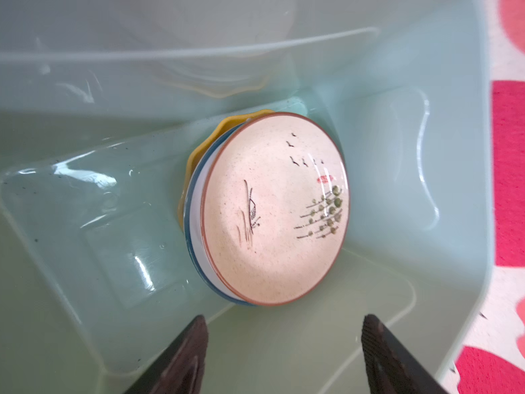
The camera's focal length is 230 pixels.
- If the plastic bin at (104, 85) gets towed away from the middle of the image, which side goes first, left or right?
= left
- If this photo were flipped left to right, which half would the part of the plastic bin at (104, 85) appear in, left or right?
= right
